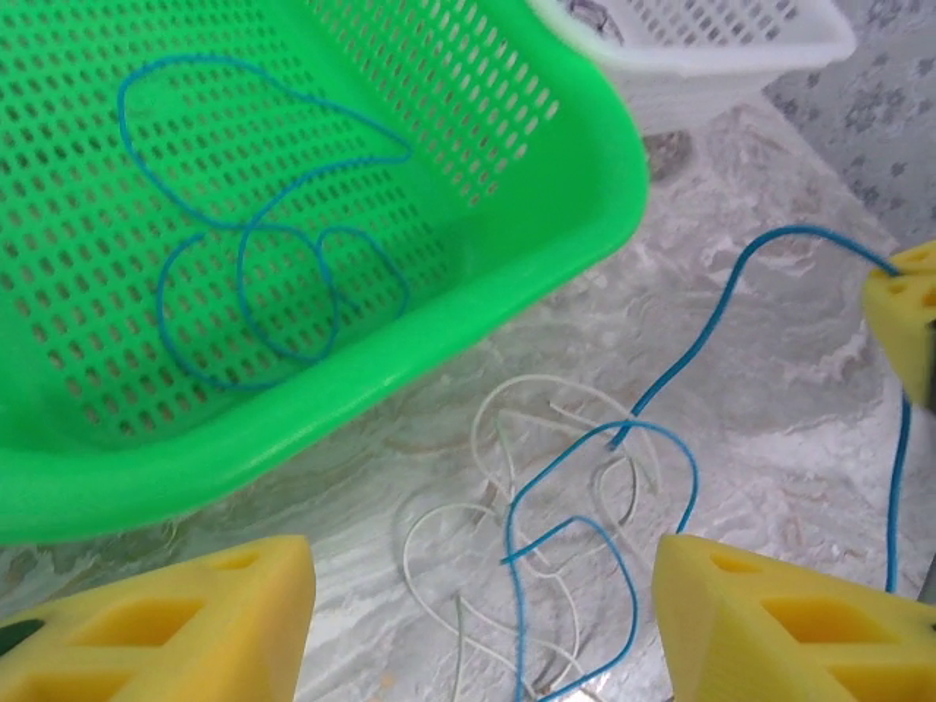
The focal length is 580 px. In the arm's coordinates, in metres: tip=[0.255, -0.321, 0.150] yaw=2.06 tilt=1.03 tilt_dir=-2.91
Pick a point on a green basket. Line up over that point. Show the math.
Green basket: pixel (521, 186)
Going straight down, the gripper lands at: (335, 629)
Gap right in the image ≈ 0.051 m
Gap up in the image ≈ 0.181 m
Image right, in the arm's axes = (cos(yaw), sin(yaw)) = (cos(2.06), sin(2.06)) = (-0.470, 0.883)
Image up, in the arm's axes = (-sin(yaw), cos(yaw)) = (-0.883, -0.470)
Move = gap right × image right + gap up × image up = 0.051 × (-0.470, 0.883) + 0.181 × (-0.883, -0.470) = (-0.184, -0.040) m
New position = tip + move = (0.255, -0.321) + (-0.184, -0.040) = (0.071, -0.361) m
Distance to move = √((-0.184)² + (-0.040)²) = 0.188 m
Lined up before the move (within 0.02 m)? 0.188 ≥ 0.02, so no
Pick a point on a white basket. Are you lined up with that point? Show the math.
White basket: pixel (683, 59)
Going straight down, the gripper lands at: (335, 629)
Gap right in the image ≈ 0.106 m
Gap up in the image ≈ 0.227 m
Image right, in the arm's axes = (cos(yaw), sin(yaw)) = (cos(2.06), sin(2.06)) = (-0.470, 0.883)
Image up, in the arm's axes = (-sin(yaw), cos(yaw)) = (-0.883, -0.470)
Move = gap right × image right + gap up × image up = 0.106 × (-0.470, 0.883) + 0.227 × (-0.883, -0.470) = (-0.250, -0.013) m
New position = tip + move = (0.255, -0.321) + (-0.250, -0.013) = (0.005, -0.334) m
Distance to move = √((-0.250)² + (-0.013)²) = 0.250 m
Lined up (within 0.02 m)? 0.250 ≥ 0.02, so no
